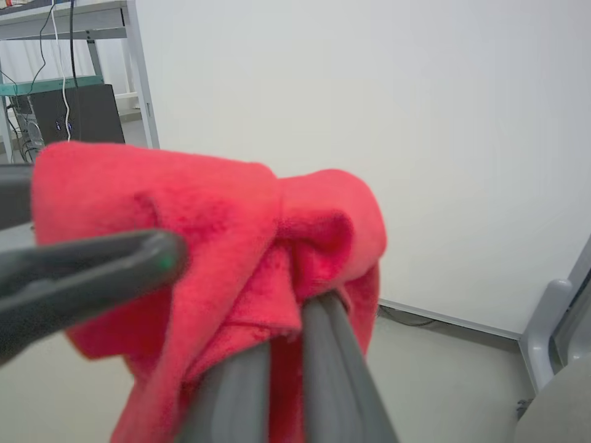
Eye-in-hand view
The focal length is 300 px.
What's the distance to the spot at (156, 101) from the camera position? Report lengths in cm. The depth is 73.8 cm.
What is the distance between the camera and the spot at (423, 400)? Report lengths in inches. Depth: 24.2 in.
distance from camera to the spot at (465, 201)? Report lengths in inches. Close to 22.9 in.
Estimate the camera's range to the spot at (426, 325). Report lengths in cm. I'd say 78.7 cm.
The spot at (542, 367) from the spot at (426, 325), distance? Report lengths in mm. They're about 249 mm apart.
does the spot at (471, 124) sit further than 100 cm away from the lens no
